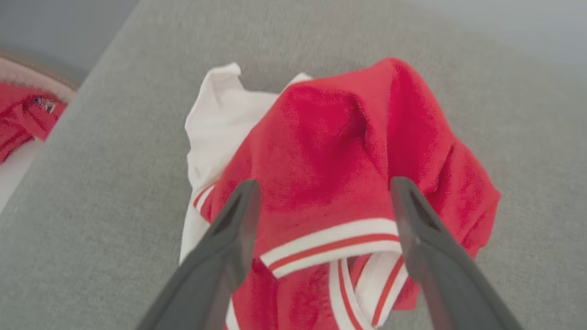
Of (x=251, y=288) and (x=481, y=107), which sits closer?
(x=251, y=288)

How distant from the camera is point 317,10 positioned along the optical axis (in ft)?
1.00

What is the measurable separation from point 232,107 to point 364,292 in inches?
5.98

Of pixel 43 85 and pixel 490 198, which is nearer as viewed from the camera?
pixel 490 198

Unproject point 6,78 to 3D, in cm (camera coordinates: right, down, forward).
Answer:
(-39.9, -12.1, 47.6)

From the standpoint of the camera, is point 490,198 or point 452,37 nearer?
point 490,198

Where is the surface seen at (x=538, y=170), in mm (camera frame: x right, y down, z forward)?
(222, 6, 275)

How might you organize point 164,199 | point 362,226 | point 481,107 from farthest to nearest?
point 481,107, point 164,199, point 362,226

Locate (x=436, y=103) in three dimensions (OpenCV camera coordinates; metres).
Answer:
(0.094, -0.040, 0.205)

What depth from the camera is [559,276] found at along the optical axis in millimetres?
246

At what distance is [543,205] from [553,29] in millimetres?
366

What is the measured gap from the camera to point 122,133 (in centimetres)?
25.1

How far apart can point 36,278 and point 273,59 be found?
0.22 m

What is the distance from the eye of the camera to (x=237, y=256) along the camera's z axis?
8.6 cm

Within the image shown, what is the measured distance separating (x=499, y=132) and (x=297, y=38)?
20.5 cm

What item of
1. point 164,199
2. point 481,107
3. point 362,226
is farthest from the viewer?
point 481,107

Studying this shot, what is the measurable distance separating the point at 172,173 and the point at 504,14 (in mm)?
534

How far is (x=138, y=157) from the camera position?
24.5 cm

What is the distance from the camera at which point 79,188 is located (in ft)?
0.78

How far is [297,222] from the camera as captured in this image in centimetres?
16.7

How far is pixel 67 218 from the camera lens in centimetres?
23.4

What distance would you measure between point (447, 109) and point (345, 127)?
0.503ft

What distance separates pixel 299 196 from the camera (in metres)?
0.17
